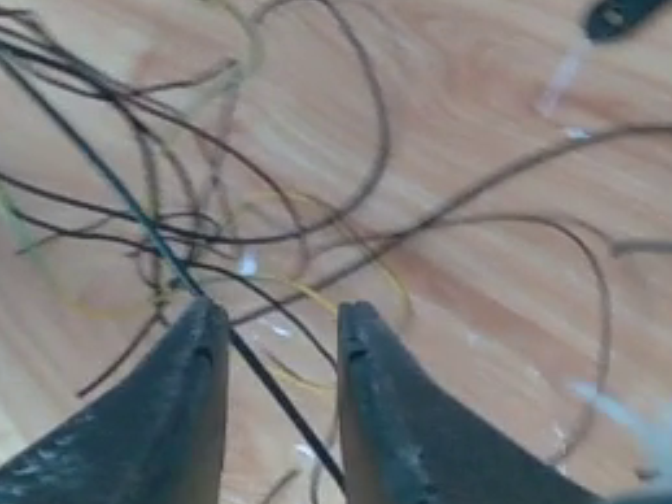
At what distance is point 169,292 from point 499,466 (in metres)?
0.414

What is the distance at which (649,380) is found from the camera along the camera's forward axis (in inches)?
14.48

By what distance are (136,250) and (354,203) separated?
12.3 cm

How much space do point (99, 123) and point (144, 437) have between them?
1.655ft

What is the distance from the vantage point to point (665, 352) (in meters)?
0.370

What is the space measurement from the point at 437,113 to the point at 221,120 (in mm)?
124

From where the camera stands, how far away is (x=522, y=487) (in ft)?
0.268

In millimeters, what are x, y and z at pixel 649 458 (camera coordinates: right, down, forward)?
(107, 70, 356)

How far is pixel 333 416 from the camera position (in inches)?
16.49

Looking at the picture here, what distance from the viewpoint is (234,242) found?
48.5cm

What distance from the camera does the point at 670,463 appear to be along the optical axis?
352 millimetres

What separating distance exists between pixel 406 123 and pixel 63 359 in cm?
20.5

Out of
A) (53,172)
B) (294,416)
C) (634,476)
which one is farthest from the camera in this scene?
(53,172)

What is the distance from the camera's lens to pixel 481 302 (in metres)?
0.412

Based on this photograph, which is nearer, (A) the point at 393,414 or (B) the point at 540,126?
(A) the point at 393,414

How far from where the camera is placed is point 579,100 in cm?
43.5

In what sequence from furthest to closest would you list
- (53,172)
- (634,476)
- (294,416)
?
(53,172) > (294,416) > (634,476)

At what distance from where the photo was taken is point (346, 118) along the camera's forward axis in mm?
490

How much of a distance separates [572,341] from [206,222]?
19.6 cm

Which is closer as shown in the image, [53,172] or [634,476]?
[634,476]

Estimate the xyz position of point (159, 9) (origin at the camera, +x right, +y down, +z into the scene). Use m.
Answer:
(-0.107, -0.147, 0.599)

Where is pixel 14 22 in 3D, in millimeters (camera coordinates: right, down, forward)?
(-217, -154, 661)
